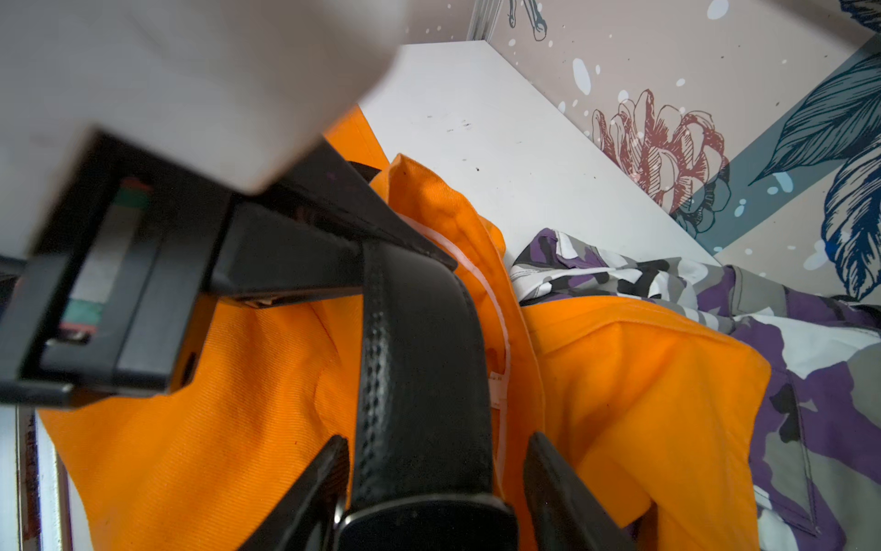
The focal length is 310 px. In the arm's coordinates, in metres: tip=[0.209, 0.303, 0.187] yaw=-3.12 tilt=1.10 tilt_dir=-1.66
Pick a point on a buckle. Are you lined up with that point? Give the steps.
Buckle: at (424, 525)
Where the gripper would land if it went straight down: (440, 448)
Offset right in the picture ≈ -0.008 m
Offset up in the picture ≈ -0.017 m
Picture right, in the arm's axes = (cos(yaw), sin(yaw)) = (cos(-3.12), sin(-3.12)) = (-1.000, -0.022)
Picture up, in the arm's axes = (-sin(yaw), cos(yaw)) = (0.022, -1.000)
Move = offset right × picture right + offset up × picture up = -0.008 × (-1.000, -0.022) + (-0.017) × (0.022, -1.000) = (0.008, 0.017) m
Target = tip + move = (0.209, 0.303) + (0.008, 0.017) = (0.217, 0.320) m
Distance to move = √(0.008² + 0.017²) = 0.019 m
Lined up (within 0.02 m)? 0.019 < 0.02, so yes
